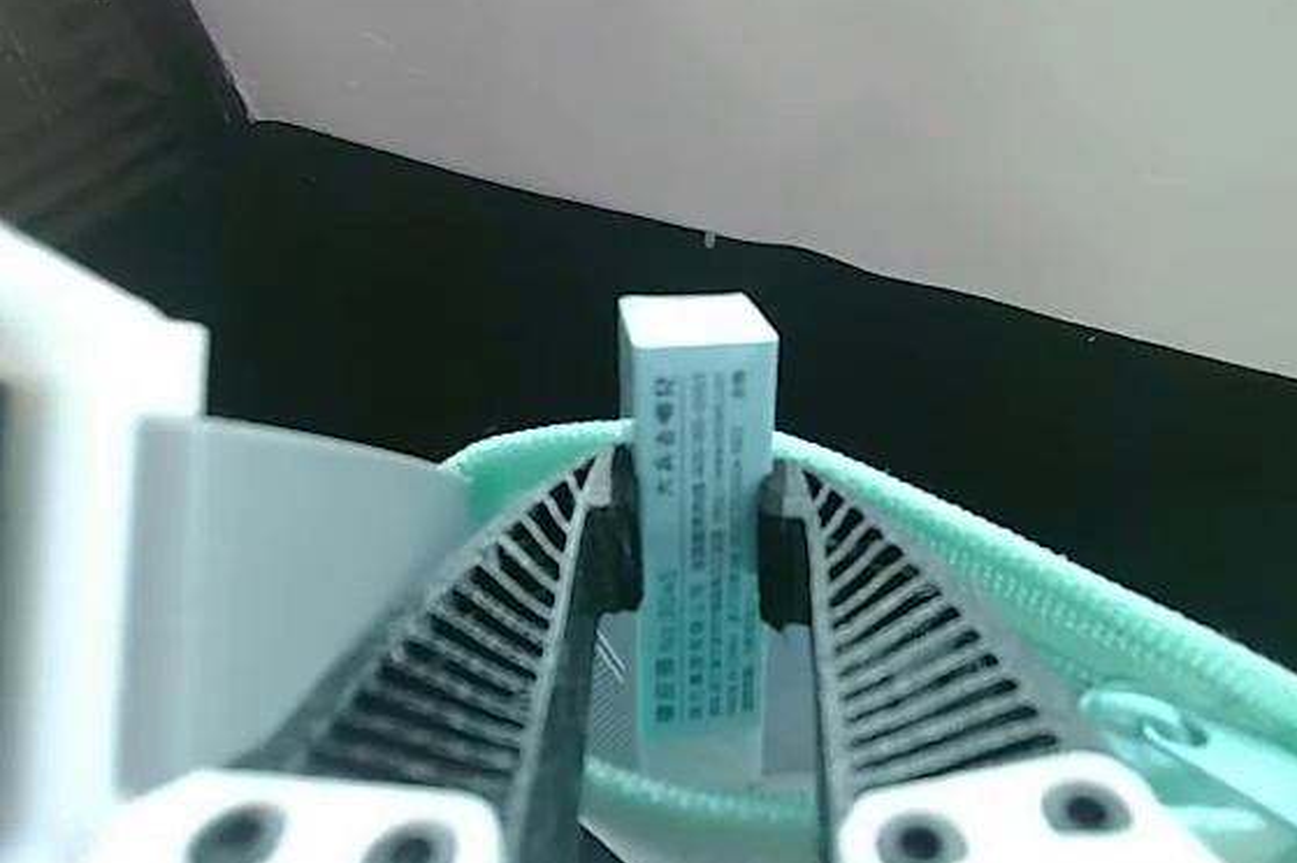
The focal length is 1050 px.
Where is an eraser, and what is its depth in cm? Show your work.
Pixel: (694, 372)
Opposite edges: (697, 296), (709, 781)
Size in pixels = sqrt((709 - 697)^2 + (781 - 296)^2) = 485 px
Actual size: about 6.5 cm
Depth = focal length * actual size / size in pixels = 1050 * 6.5 / 485 = 14.1 cm
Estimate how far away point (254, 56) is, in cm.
62.0
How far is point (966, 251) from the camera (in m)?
0.444
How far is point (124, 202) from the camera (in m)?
0.611
